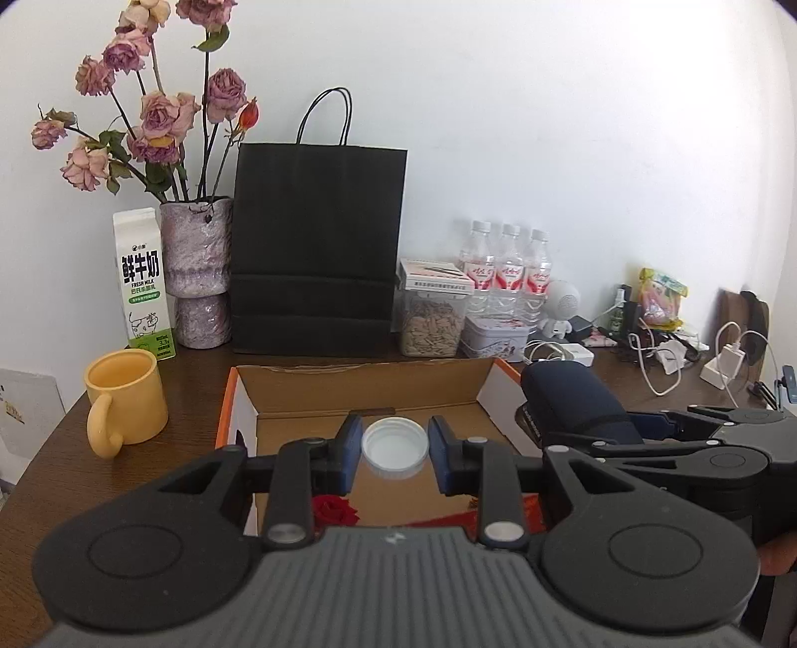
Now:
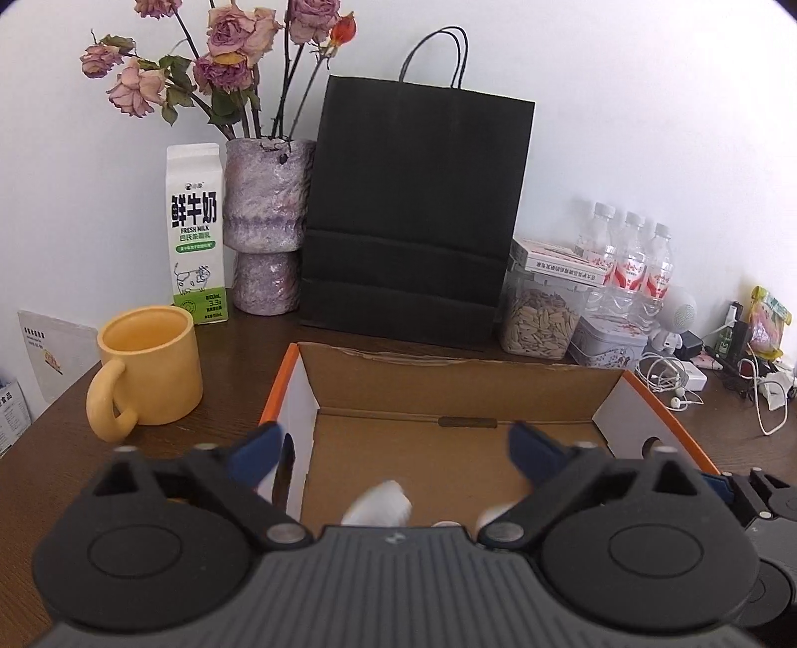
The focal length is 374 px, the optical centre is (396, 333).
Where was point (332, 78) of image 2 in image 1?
[242, 145]
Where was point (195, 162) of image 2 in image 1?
[137, 225]
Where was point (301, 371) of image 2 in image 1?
[241, 388]
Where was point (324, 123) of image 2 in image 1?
[238, 185]
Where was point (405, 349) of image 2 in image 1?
[321, 363]
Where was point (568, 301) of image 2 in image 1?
[455, 307]
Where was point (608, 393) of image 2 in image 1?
[485, 378]
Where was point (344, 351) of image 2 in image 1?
[270, 369]
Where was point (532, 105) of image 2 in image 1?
[405, 153]
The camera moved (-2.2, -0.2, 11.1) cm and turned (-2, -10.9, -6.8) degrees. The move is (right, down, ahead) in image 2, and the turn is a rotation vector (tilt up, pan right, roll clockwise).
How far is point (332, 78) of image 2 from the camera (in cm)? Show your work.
Match in image 1: (242, 145)
Lens distortion: too large to triangulate
Depth by eye ≈ 36.5 cm
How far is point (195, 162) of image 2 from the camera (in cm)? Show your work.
Match in image 1: (137, 225)
Lens distortion: too large to triangulate
Depth by eye ≈ 36.7 cm
